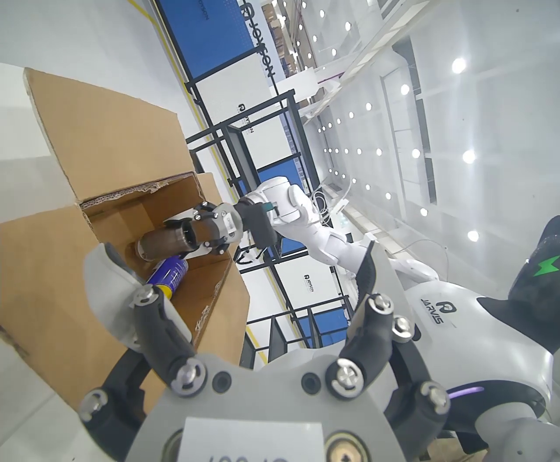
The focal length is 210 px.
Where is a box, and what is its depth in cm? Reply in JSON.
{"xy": [98, 166], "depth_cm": 21.2}
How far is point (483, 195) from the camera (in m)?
3.63
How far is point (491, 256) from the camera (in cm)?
379.3
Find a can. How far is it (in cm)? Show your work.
Position in the image: (169, 271)
Edges: (155, 267), (180, 282)
Apparent span = sqrt((180 - 155)**2 + (282 - 267)**2) = 29 px
Actual span ~ 5.8 cm
Depth = focal length * actual span / apparent span = 210 * 5.8 / 29 = 42.0 cm
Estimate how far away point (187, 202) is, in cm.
48.0
